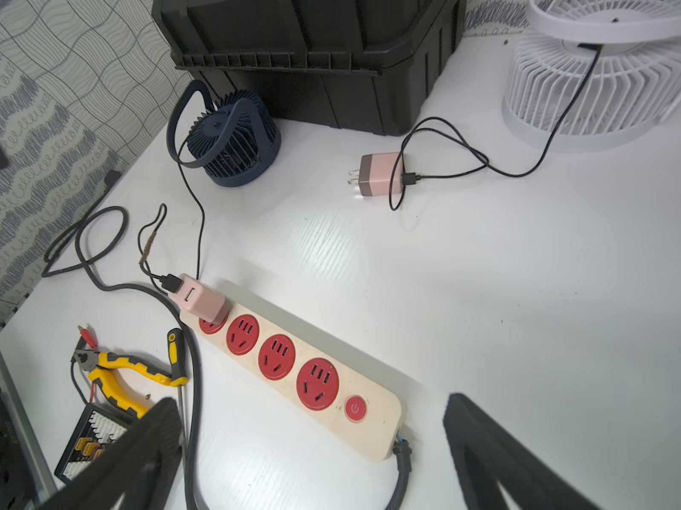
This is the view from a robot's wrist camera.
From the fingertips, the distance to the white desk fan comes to 13.5 inches.
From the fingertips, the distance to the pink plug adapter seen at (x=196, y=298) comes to 7.9 inches.
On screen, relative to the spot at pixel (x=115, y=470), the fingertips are higher.
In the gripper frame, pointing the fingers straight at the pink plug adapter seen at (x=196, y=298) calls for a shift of 4.2 inches to the left and 2.7 inches down.
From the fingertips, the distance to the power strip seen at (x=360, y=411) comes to 5.7 inches.
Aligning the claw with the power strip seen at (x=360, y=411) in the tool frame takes 1.5 inches to the right and 4.5 inches down.
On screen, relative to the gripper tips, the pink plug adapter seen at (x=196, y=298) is higher.
